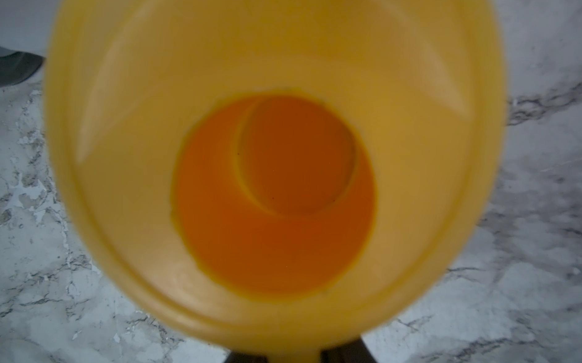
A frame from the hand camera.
- How far into the scene is the surface at [516, 328], counting from the camera?
- Approx. 14.5 centimetres.
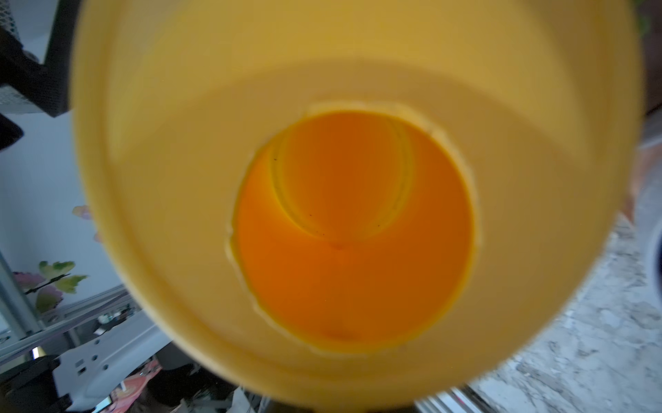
- How far into the scene is the surface at [96, 303], counting from the camera?
- Approx. 52.2 centimetres.
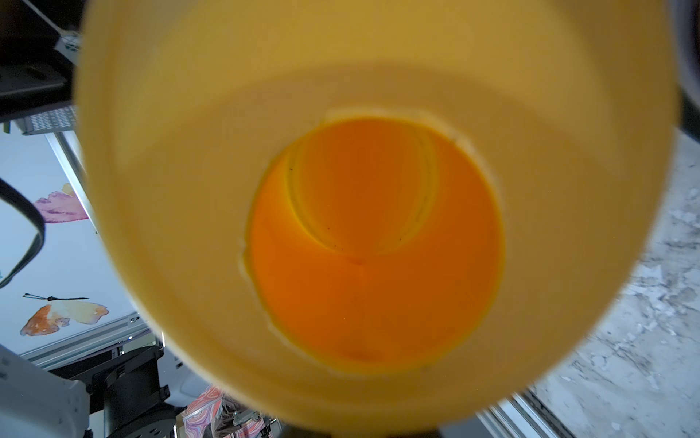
- How far into the scene is the surface at [68, 403], counting from the camera?
- Approx. 23.4 centimetres.
